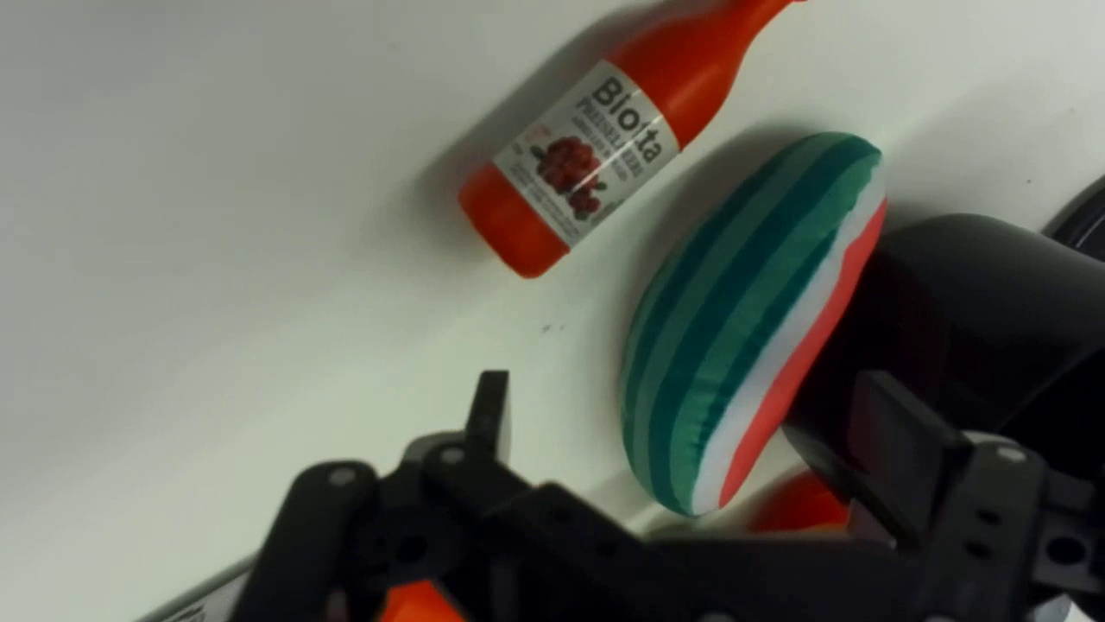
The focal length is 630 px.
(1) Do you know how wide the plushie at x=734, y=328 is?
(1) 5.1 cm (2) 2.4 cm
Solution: (1) 5.1 cm
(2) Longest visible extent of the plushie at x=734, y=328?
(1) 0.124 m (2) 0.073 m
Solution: (1) 0.124 m
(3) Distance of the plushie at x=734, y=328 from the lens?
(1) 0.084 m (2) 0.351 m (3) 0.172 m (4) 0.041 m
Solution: (3) 0.172 m
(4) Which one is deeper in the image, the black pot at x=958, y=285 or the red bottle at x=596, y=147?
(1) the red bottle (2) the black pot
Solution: (2) the black pot
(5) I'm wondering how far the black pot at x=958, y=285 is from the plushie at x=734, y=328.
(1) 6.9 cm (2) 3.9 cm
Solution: (1) 6.9 cm
